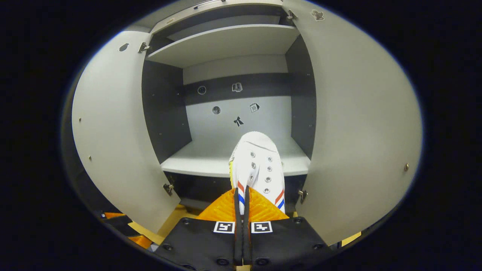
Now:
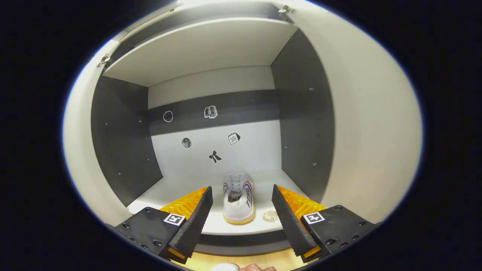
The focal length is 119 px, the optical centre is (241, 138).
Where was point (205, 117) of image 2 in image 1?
[232, 90]
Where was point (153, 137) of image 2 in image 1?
[187, 106]
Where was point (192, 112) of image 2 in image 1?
[220, 87]
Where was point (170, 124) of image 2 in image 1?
[203, 96]
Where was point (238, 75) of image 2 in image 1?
[259, 60]
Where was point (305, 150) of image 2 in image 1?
[304, 116]
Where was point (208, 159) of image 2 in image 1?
[233, 123]
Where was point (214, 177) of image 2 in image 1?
[238, 137]
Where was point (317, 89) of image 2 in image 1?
[310, 74]
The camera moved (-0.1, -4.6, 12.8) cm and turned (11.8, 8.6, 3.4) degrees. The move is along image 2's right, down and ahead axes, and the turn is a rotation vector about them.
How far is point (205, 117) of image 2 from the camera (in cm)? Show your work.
Match in image 1: (232, 90)
Lens distortion: too large to triangulate
Estimated depth ≈ 38.6 cm
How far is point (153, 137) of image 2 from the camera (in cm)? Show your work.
Match in image 1: (187, 106)
Lens distortion: too large to triangulate
Estimated depth ≈ 38.5 cm
